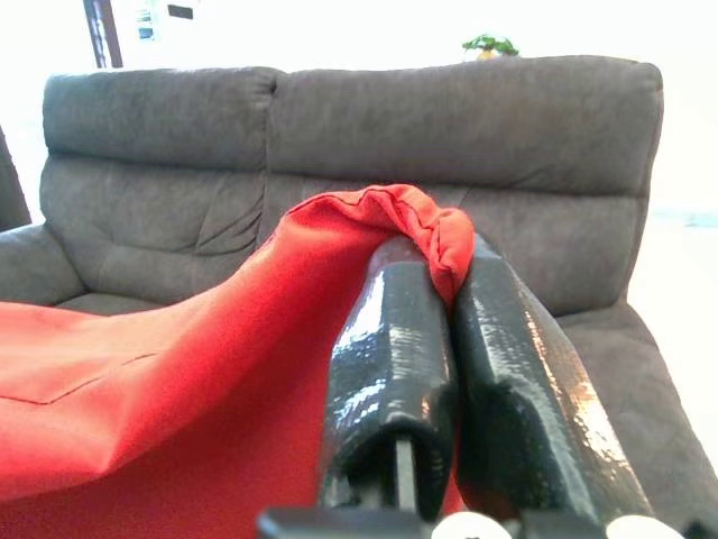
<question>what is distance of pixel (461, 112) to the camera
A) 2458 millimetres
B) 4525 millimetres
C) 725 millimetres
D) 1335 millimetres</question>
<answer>C</answer>
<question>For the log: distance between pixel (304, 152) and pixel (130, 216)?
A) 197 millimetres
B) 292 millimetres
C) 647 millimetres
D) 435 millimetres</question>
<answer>D</answer>
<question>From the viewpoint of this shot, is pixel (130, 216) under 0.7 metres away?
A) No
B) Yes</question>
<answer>A</answer>
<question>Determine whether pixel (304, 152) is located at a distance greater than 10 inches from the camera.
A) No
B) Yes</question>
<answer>B</answer>
